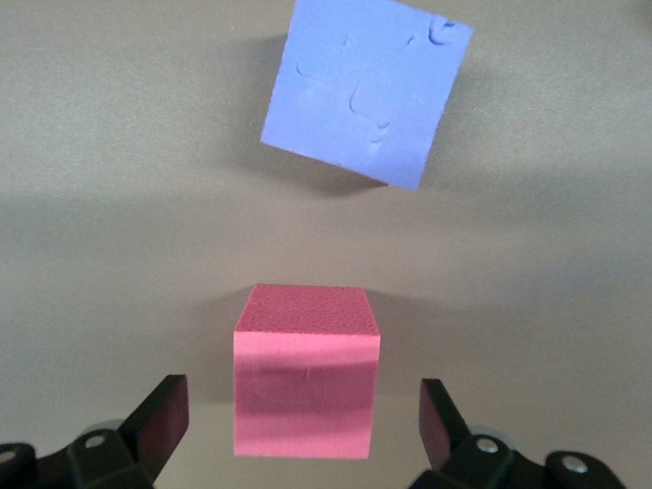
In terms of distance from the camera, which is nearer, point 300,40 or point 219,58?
point 300,40

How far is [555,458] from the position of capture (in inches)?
3.85

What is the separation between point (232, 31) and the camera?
18.5cm

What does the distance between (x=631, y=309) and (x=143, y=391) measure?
282 mm

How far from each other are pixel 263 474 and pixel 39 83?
244mm

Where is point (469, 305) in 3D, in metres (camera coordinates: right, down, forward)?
(0.078, 0.031, 0.219)

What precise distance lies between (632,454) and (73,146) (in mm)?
364

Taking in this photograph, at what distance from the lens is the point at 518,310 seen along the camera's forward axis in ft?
0.723

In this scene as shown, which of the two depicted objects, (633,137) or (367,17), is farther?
(633,137)

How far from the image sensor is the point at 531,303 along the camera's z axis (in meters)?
0.220

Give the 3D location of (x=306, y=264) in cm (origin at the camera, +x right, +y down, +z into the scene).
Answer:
(-1.2, 0.8, 21.2)

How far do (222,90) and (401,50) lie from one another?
95mm

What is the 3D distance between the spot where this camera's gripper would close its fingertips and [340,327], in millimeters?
33

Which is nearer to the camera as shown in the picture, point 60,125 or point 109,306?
point 60,125

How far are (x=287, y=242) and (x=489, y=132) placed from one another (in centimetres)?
11.7

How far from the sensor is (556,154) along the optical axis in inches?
7.96

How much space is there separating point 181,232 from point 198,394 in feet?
0.311

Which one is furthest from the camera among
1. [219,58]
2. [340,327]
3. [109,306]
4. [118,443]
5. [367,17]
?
[109,306]

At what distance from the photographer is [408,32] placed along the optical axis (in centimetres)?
13.5

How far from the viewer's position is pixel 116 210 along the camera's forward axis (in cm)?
20.2

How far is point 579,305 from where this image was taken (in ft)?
0.724

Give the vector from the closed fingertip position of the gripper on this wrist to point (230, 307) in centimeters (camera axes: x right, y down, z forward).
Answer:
(-4.3, -3.0, 5.1)

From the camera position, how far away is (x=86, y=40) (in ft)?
0.605

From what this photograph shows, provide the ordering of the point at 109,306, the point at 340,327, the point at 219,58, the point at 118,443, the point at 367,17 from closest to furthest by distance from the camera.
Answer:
1. the point at 118,443
2. the point at 367,17
3. the point at 340,327
4. the point at 219,58
5. the point at 109,306

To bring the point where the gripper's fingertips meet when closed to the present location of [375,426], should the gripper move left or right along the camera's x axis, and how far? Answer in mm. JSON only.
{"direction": "right", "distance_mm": 38}

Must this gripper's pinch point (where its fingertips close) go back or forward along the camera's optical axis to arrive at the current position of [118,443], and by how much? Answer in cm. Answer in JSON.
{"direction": "back", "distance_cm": 6.1}

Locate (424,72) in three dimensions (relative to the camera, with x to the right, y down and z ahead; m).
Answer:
(0.033, -0.062, 0.138)
